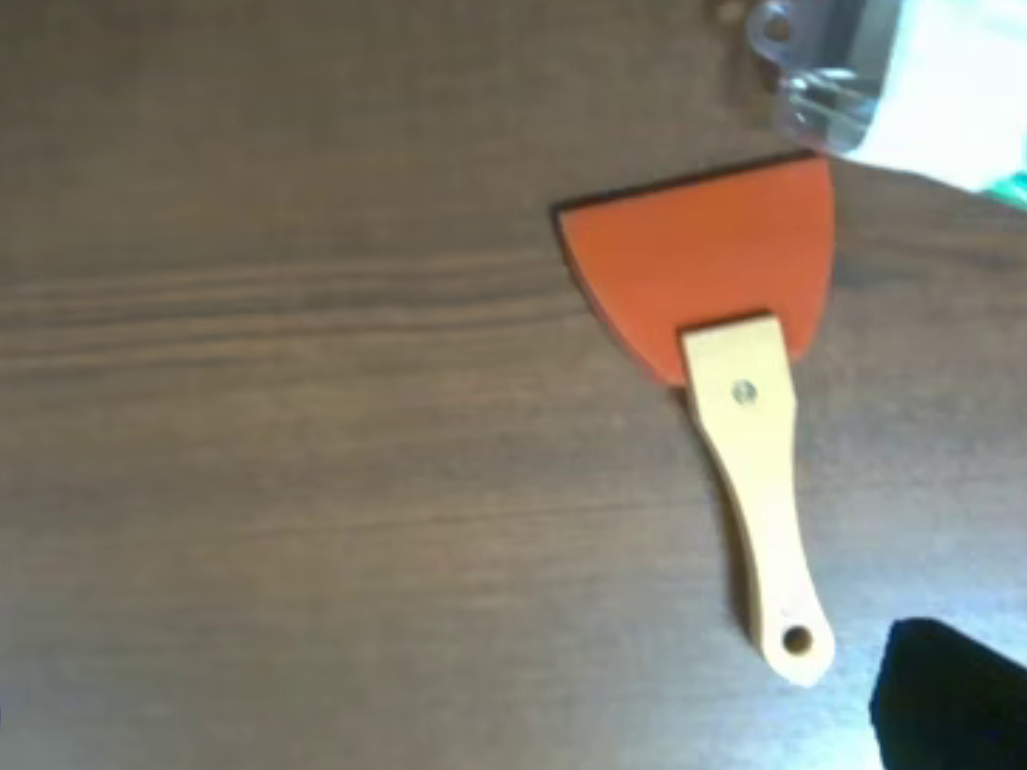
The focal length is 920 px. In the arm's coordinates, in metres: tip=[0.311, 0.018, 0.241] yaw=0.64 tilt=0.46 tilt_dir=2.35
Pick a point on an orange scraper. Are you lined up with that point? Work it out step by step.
Orange scraper: at (700, 259)
Spot straight below the gripper: (469, 441)
Offset right in the picture ≈ 0.083 m
Offset up in the picture ≈ 0.068 m
Picture right, in the arm's axes = (cos(yaw), sin(yaw)) = (cos(0.64), sin(0.64)) = (0.802, 0.597)
Picture up, in the arm's axes = (-sin(yaw), cos(yaw)) = (-0.597, 0.802)
Move = offset right * picture right + offset up * picture up = 0.083 * (0.802, 0.597) + 0.068 * (-0.597, 0.802) = (0.026, 0.104) m
Target = tip + move = (0.311, 0.018) + (0.026, 0.104) = (0.337, 0.122) m
Distance to move = sqrt(0.026^2 + 0.104^2) = 0.107 m
Lined up (within 0.02 m)? 0.107 >= 0.02, so no
